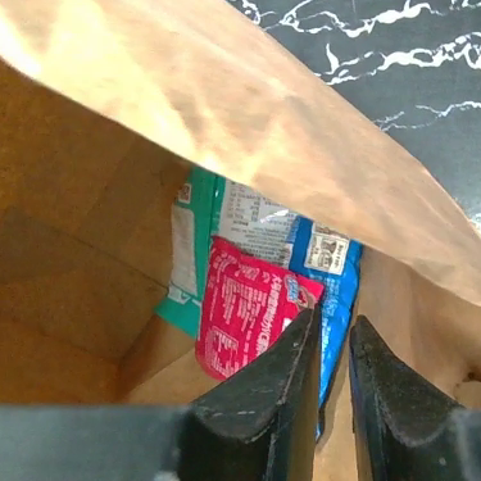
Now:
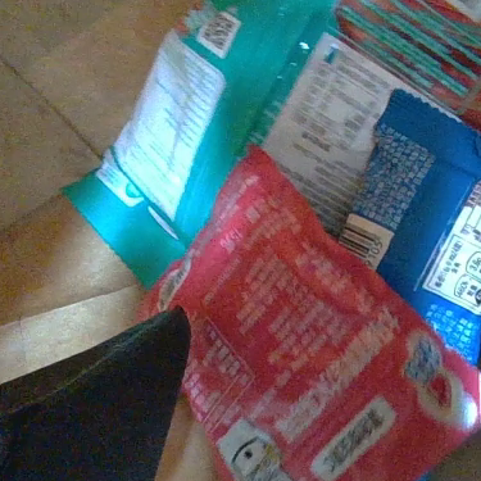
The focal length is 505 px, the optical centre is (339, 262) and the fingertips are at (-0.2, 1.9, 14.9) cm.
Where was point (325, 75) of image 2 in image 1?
[234, 190]
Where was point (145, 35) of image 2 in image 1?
[164, 215]
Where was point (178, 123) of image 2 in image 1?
[185, 244]
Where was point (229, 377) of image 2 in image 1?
[229, 349]
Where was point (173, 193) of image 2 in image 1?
[193, 280]
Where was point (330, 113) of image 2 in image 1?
[242, 206]
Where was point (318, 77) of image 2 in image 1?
[231, 192]
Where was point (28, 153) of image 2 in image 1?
[131, 299]
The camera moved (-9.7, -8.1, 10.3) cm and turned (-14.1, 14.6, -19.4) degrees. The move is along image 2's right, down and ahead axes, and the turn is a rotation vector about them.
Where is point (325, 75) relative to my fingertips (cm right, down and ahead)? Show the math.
Same point in image 1: (234, 190)
Lens distortion: small
With the camera's turn undone = (234, 190) rotated by (14.1, -14.6, 19.4) degrees = (136, -17)
Disparity in x = 136 − 325 = -189 px
Pixels from centre = 136 − 339 = -203 px
Depth = (focal length × move right − pixels from centre × move ahead) ÷ disparity = (505 × (-9.7) − (-203) × 10.3) ÷ (-189) = (-4898.5 − (-2090.9)) ÷ (-189) = -2807.6 ÷ (-189) = 14.9 cm
Right of the camera = (x − centre x) × depth ÷ focal length = (325 − 339) × 14.9 ÷ 505 = -0.4 cm
Down from the camera = (y − centre y) × depth ÷ focal length = (75 − 262) × 14.9 ÷ 505 = -5.5 cm
From the fingertips = (right, down, depth) − fingertips = (-0.4, -5.5, 14.9) − (-0.2, 1.9, 14.9) = (-0.2, -7.4, 0.0) cm
If I closed now, would that point be between the fingertips? no
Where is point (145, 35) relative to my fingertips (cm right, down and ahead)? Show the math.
Same point in image 1: (164, 215)
Lens distortion: small
With the camera's turn undone = (164, 215) rotated by (14.1, -14.6, 19.4) degrees = (40, -24)
Disparity in x = 40 − 145 = -105 px
Pixels from centre = 40 − 339 = -299 px
Depth = (focal length × move right − pixels from centre × move ahead) ÷ disparity = (505 × (-9.7) − (-299) × 10.3) ÷ (-105) = (-4898.5 − (-3079.7)) ÷ (-105) = -1818.8 ÷ (-105) = 17.3 cm
Right of the camera = (x − centre x) × depth ÷ focal length = (145 − 339) × 17.3 ÷ 505 = -6.6 cm
Down from the camera = (y − centre y) × depth ÷ focal length = (35 − 262) × 17.3 ÷ 505 = -7.8 cm
From the fingertips = (right, down, depth) − fingertips = (-6.6, -7.8, 17.3) − (-0.2, 1.9, 14.9) = (-6.4, -9.7, 2.4) cm
If I closed now, would that point be between the fingertips? no
